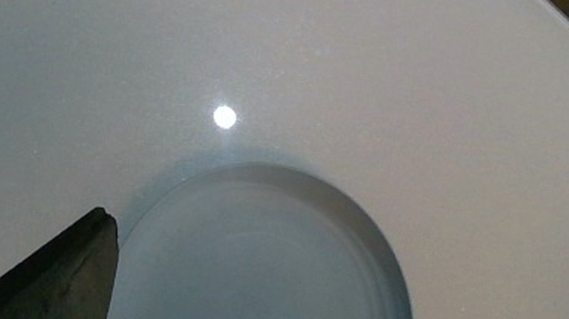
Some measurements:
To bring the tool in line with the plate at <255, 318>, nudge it left.
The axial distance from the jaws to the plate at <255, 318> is 7.4 in.
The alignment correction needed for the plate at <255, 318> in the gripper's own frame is 1.6 in to the left and 9.4 in down.
